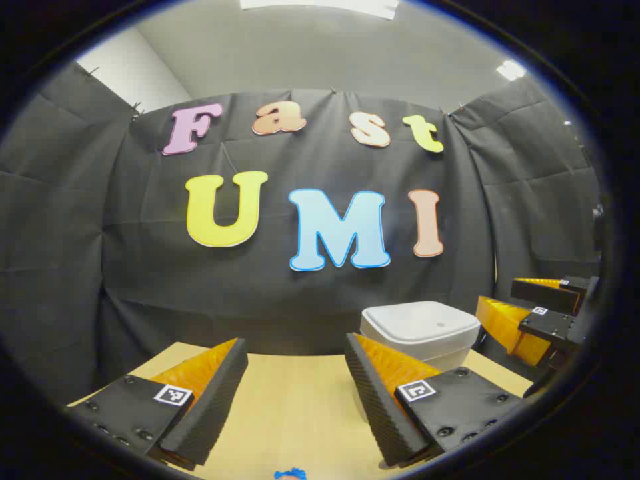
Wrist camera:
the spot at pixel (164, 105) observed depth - 35.3 in
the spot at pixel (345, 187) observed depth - 34.6 in
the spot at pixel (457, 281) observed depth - 35.0 in
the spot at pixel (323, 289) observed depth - 30.6 in
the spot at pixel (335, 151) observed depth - 35.5 in
